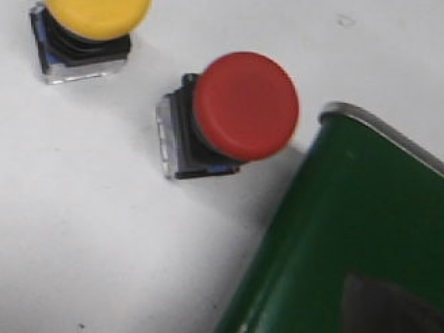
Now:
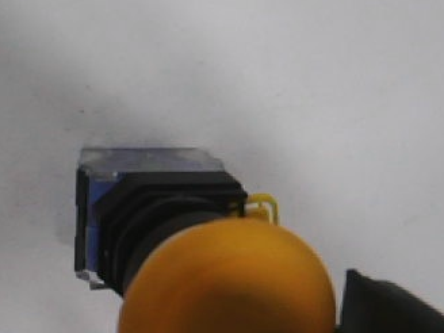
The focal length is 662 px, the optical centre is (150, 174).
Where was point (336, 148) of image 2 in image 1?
out of view
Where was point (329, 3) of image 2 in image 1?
out of view
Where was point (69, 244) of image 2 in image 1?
[42, 79]
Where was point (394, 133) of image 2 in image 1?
out of view
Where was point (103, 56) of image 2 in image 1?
out of view
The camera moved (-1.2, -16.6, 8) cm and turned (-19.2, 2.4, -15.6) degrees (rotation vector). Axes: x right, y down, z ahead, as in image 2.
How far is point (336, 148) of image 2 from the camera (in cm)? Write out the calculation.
Match in image 1: out of view, so can't triangulate
Depth: about 19.1 cm
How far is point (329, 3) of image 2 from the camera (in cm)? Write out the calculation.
Match in image 1: out of view, so can't triangulate
Depth: about 17.9 cm
